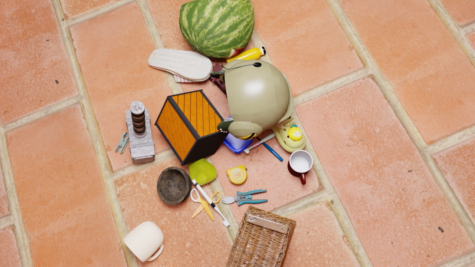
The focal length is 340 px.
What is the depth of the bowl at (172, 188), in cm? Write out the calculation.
Opposite edges: (174, 166), (174, 204)
Physical size parallel to the image plane ≈ 12.4 cm
Size in the image = 204 - 166 = 38 px
Depth = focal length × physical size / size in the image = 340 × 12.4 / 38 = 110.9 cm
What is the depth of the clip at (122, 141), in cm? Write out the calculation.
Opposite edges: (127, 132), (117, 152)
Physical size parallel to the image plane ≈ 7.5 cm
Size in the image = √((127 - 117)² + (152 - 132)²) = 22 px
Depth = focal length × physical size / size in the image = 340 × 7.5 / 22 = 115.9 cm
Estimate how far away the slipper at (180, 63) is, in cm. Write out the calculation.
Opposite edges: (148, 62), (212, 69)
Physical size parallel to the image plane ≈ 23.3 cm
Size in the image = √((212 - 148)² + (69 - 62)²) = 64 px
Depth = focal length × physical size / size in the image = 340 × 23.3 / 64 = 123.8 cm
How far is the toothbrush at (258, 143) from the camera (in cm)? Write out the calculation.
Opposite edges: (244, 152), (274, 134)
Physical size parallel to the image plane ≈ 11.6 cm
Size in the image = √((274 - 244)² + (152 - 134)²) = 35 px
Depth = focal length × physical size / size in the image = 340 × 11.6 / 35 = 112.7 cm
